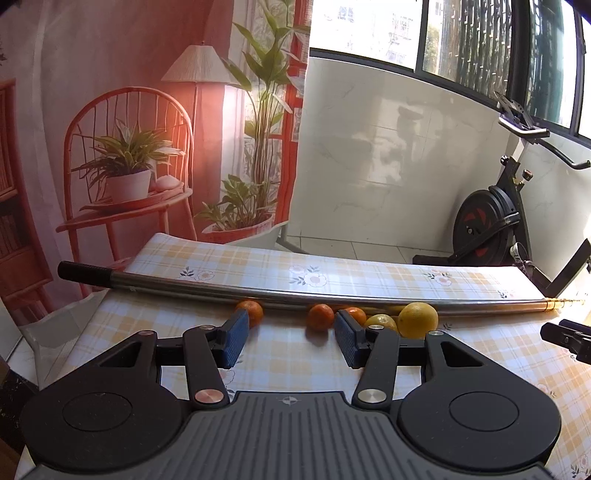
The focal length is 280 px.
[request] Which one is less deep in the scene, the spot at (273, 333) or the spot at (387, 150)?
[reply] spot at (273, 333)
[request] I'd like to know how much farther the spot at (399, 177) is than the spot at (297, 130) from where the camera is. Answer in m. Digits only.
[reply] 0.32
[request] Give me the range from the camera to the spot at (410, 206). Answer in m. Digits only.
[reply] 1.50
[request] How far do you reckon the spot at (297, 130) is from the spot at (444, 153)? Answer in m. Digits only.
[reply] 0.87
[request] What's the range from the camera to the spot at (444, 153)? Answer in m. Digits only.
[reply] 1.32
